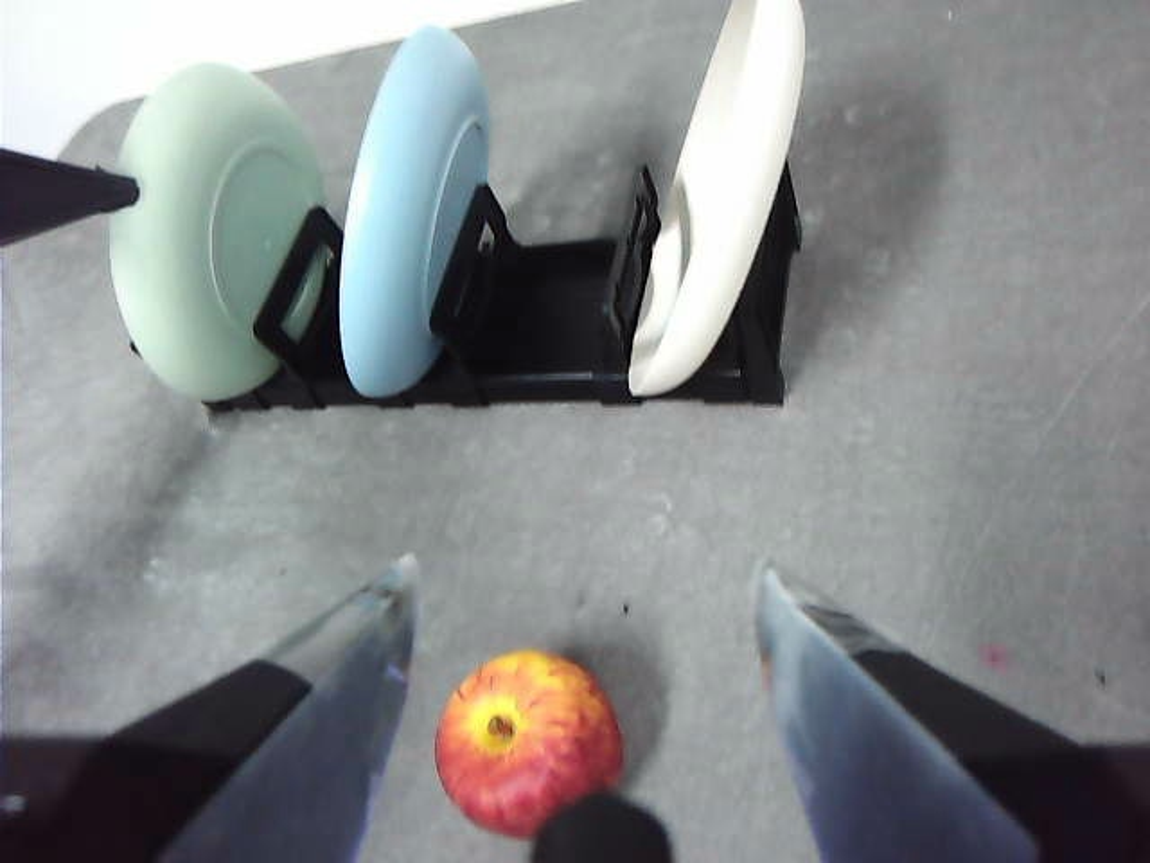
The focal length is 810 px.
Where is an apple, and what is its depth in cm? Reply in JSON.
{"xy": [529, 738], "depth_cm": 30.8}
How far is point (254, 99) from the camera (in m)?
0.455
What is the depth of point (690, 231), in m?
0.464
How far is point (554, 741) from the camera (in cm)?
30.5
